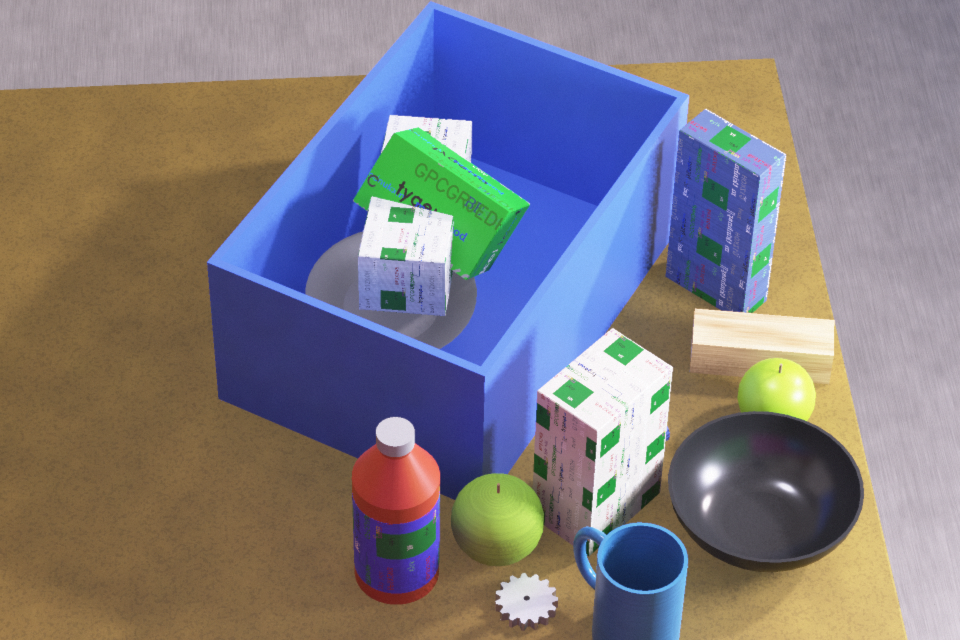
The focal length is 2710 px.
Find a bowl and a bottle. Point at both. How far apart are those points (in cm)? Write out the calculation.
Bowl: pixel (765, 490), depth: about 229.2 cm
Bottle: pixel (396, 516), depth: about 212.6 cm
Gap across the image: about 30.7 cm
Depth gap = 229.2 - 212.6 = 16.6 cm
Distance = sqrt(gap across the image^2 + depth gap^2) = sqrt(30.7^2 + 16.6^2) = 34.9 cm
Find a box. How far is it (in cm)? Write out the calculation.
Pixel: (724, 213)
Edges: (672, 204), (777, 218)
Span in pixels = sqrt((777 - 672)^2 + (218 - 204)^2) = 106 px
True span: about 9.6 cm
Distance from the camera = focal length * true span / span in pixels = 2710 * 9.6 / 106 = 245.4 cm
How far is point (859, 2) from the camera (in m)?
3.70
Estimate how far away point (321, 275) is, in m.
2.35
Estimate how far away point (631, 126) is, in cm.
243.3
